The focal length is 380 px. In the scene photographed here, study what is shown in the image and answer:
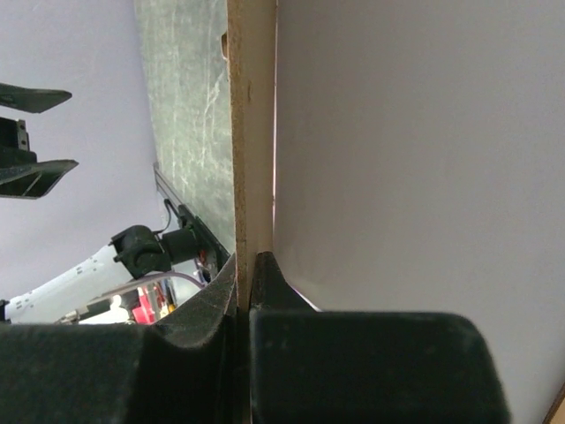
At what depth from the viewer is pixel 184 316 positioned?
3.20 inches

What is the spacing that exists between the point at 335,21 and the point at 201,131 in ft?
1.116

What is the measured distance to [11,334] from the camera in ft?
0.106

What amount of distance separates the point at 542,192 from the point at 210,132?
44.5cm

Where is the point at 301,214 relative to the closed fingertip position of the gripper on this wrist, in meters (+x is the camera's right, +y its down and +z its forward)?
(0.030, -0.016, 0.257)

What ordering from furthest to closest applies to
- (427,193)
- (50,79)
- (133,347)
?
(50,79), (427,193), (133,347)

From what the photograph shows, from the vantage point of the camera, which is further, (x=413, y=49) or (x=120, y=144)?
(x=120, y=144)

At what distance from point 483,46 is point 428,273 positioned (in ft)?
0.499

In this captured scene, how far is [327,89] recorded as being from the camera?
0.317 meters

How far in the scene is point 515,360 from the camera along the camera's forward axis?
232mm

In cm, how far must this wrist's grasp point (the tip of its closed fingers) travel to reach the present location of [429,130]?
15.8

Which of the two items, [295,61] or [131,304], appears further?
[131,304]

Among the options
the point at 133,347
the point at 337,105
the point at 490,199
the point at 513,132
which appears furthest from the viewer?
the point at 337,105

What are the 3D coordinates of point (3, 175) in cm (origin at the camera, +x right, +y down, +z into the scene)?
(-30.1, -3.9, 39.8)

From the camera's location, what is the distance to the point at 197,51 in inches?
20.60

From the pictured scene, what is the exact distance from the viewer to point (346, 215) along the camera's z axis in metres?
0.343

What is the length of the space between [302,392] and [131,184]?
968mm

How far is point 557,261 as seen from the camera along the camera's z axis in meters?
0.197

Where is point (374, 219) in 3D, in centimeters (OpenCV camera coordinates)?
(7.4, 0.6, 31.2)

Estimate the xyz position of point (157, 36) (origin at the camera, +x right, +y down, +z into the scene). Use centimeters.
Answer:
(-22.0, -30.8, 66.0)

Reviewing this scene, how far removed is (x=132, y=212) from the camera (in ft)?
3.134

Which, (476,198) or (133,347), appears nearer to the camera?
(133,347)

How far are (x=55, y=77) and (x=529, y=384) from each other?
0.865 metres

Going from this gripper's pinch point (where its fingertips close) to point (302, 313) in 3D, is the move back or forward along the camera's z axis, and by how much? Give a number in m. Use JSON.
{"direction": "back", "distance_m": 0.115}

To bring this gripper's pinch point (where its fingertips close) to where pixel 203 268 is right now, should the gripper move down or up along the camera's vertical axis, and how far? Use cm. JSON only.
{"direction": "down", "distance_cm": 9.2}

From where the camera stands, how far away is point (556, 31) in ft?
0.561

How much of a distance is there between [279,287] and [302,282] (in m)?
0.342
